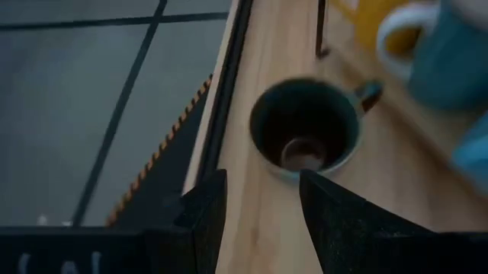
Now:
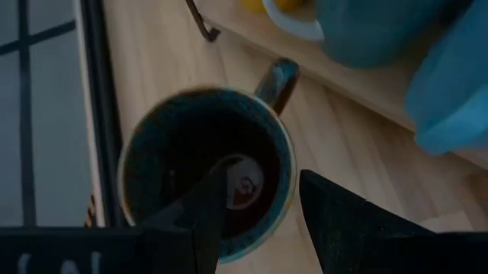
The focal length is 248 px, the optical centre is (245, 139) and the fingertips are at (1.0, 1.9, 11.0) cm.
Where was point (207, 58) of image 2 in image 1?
[311, 71]
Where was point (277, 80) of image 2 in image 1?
[366, 91]
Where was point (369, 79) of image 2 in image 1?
[436, 117]
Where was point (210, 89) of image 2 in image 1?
[320, 82]
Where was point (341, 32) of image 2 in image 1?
[427, 75]
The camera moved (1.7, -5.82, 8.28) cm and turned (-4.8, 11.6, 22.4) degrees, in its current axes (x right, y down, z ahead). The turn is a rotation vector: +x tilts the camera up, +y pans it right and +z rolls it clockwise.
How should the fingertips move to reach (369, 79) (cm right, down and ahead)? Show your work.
Match in image 1: (436, 117)
Lens distortion: small
Without the rotation = (436, 117) rotated by (4.8, -11.6, -22.4) degrees = (347, 44)
Shift in y = 44 − 79 = -35 px
Pixels from centre = 44 − 139 = -95 px
Depth = (focal length × move down − pixels from centre × move ahead) ÷ shift = (248 × (-5.82) − (-95) × 8.28) ÷ (-35) = (-1443.36 − (-786.6)) ÷ (-35) = -656.76 ÷ (-35) = 18.8 cm
Right of the camera = (x − centre x) × depth ÷ focal length = (369 − 245) × 18.8 ÷ 248 = 9.4 cm
Down from the camera = (y − centre y) × depth ÷ focal length = (79 − 139) × 18.8 ÷ 248 = -4.5 cm
Offset = (right, down, depth) − fingertips = (9.4, -4.5, 18.8) − (1.0, 1.9, 11.0) = (8.4, -6.4, 7.8) cm
Between the fingers? no
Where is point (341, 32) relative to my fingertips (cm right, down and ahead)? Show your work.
Match in image 1: (427, 75)
Lens distortion: small
Without the rotation = (427, 75) rotated by (4.8, -11.6, -22.4) degrees = (327, 9)
Shift in y = 9 − 32 = -23 px
Pixels from centre = 9 − 139 = -130 px
Depth = (focal length × move down − pixels from centre × move ahead) ÷ shift = (248 × (-5.82) − (-130) × 8.28) ÷ (-23) = (-1443.36 − (-1076.4)) ÷ (-23) = -366.96 ÷ (-23) = 16.0 cm
Right of the camera ≈ 6.3 cm
Down from the camera ≈ -7.0 cm
Offset = (right, down, depth) − fingertips = (6.3, -7.0, 16.0) − (1.0, 1.9, 11.0) = (5.3, -8.9, 5.0) cm
Between the fingers? no
